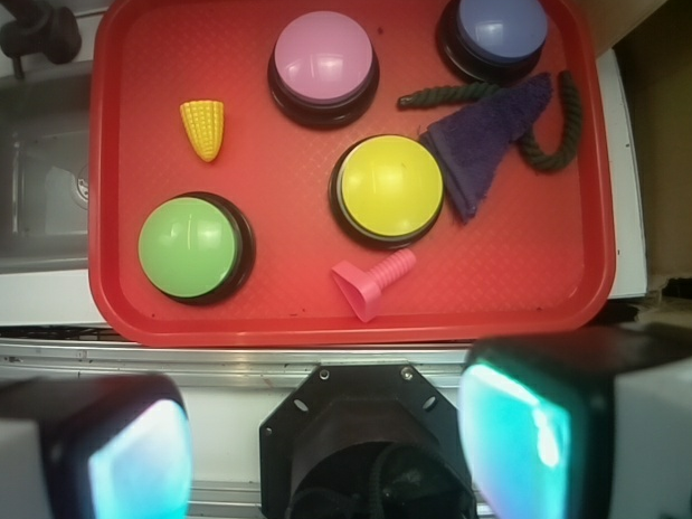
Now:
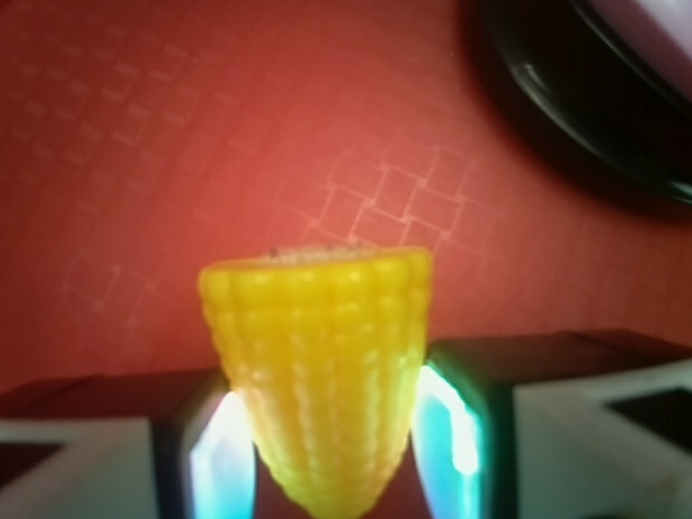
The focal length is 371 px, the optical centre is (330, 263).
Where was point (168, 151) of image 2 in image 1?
[176, 62]
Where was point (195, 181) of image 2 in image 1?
[181, 72]
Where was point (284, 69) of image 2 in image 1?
[214, 48]
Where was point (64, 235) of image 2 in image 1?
[143, 76]
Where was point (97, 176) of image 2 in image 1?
[156, 63]
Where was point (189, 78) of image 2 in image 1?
[188, 43]
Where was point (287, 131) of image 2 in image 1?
[209, 65]
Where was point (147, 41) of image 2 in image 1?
[180, 28]
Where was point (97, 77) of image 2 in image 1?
[164, 35]
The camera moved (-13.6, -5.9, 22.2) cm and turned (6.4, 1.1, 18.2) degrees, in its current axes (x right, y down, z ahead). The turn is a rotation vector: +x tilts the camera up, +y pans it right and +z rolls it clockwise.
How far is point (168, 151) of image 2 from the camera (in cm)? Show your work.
Same point in image 1: (176, 62)
Lens distortion: too large to triangulate
Depth by eye ≈ 8.2 cm
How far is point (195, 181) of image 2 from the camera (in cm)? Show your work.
Same point in image 1: (181, 72)
Lens distortion: too large to triangulate
Depth by eye ≈ 8.1 cm
